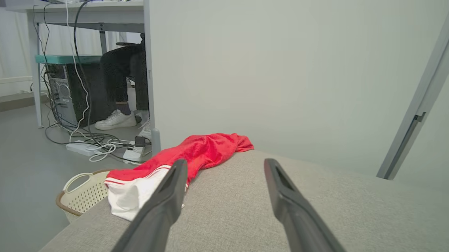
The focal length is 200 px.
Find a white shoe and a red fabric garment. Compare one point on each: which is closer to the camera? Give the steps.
White shoe: pixel (118, 119), depth ≈ 147.3 cm
Red fabric garment: pixel (206, 150), depth ≈ 43.6 cm
Compare the depths: 43.6 < 147.3
Closer to the camera: red fabric garment
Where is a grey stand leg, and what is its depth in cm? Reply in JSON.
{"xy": [32, 34], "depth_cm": 98.7}
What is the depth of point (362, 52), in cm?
58.7
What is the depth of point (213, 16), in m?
0.666
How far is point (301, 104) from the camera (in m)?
0.689
